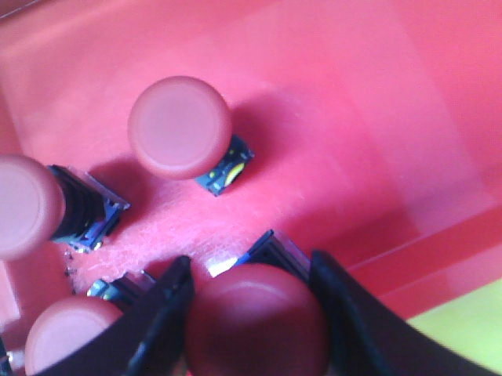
Can I get the width of the red cap seen at <180, 121>? ~38 mm
Camera distance of the red cap seen at <180, 121>? ~140 mm
